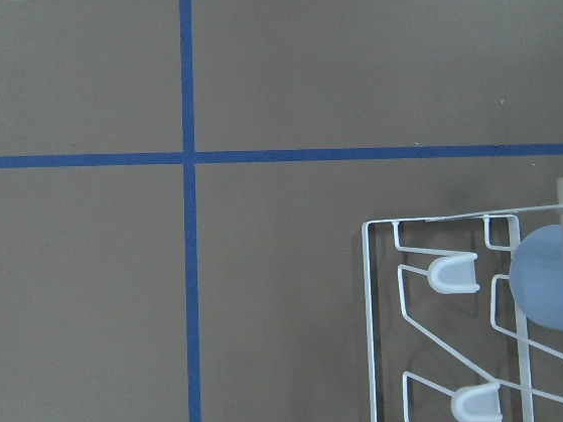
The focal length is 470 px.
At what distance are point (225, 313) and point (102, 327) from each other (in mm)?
103

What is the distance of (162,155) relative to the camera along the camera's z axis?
15.80 inches

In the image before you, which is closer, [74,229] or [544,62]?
[74,229]

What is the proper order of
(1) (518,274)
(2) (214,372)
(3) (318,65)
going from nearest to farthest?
1. (1) (518,274)
2. (2) (214,372)
3. (3) (318,65)

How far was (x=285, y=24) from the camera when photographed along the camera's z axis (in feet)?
1.367

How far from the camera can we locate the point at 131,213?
0.396m

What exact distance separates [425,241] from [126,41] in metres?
0.313

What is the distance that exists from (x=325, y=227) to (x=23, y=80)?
290 millimetres

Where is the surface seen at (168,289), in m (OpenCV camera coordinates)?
(-0.095, 0.067, 0.393)

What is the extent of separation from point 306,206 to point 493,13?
24.5 centimetres

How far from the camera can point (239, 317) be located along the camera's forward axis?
0.395 meters

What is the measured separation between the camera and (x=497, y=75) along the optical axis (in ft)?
1.397

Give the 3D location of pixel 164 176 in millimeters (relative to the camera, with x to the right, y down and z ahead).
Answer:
(-100, -29, 400)

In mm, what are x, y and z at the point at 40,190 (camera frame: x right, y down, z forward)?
(-205, -17, 392)

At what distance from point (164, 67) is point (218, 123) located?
0.221 feet

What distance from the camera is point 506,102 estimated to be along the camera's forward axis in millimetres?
425

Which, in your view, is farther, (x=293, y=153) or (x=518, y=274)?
(x=293, y=153)

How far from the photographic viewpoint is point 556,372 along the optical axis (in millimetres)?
409

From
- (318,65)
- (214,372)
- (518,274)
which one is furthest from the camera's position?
(318,65)

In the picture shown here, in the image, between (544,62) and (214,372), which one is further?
(544,62)

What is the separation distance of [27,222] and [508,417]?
43.9 cm

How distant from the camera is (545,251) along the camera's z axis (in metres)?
0.334

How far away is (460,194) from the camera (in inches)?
16.35
